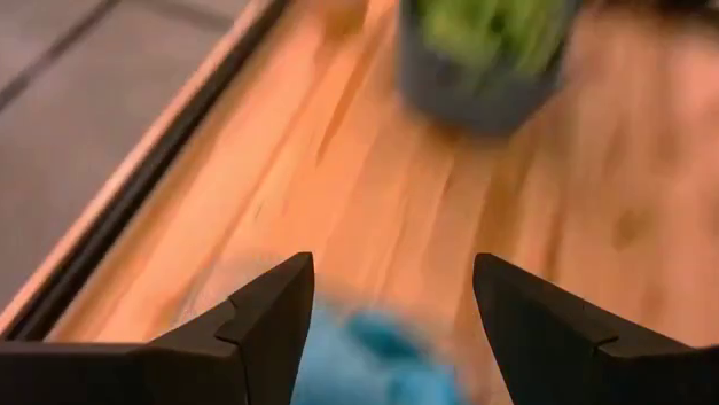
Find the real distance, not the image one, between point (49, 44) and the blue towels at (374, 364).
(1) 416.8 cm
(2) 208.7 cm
2
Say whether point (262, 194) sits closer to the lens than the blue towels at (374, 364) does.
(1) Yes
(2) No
2
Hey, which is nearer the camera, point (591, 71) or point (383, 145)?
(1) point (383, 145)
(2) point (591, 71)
1
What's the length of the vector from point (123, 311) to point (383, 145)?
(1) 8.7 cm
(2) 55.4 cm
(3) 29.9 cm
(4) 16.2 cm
3
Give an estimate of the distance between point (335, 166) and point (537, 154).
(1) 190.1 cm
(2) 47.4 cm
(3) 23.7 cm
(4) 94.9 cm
3
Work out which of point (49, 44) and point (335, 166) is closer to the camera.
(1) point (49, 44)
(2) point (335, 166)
2
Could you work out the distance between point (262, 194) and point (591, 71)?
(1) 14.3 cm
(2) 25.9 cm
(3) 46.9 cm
3
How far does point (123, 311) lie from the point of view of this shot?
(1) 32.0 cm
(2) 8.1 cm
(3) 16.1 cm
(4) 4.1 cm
1
